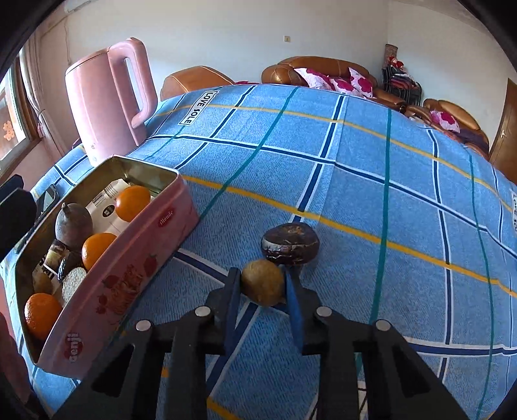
After rotating the photo 90 degrees clockwise, is the dark fruit seen at (290, 244) higher or lower than the large orange seen at (94, 247)?
A: lower
B: higher
Answer:
A
Nudge the small tan round fruit seen at (261, 279) a little leftward in the picture: are the large orange seen at (94, 247) and the small tan round fruit seen at (261, 279) then further apart or closer together?
A: closer together
B: further apart
Answer:
A
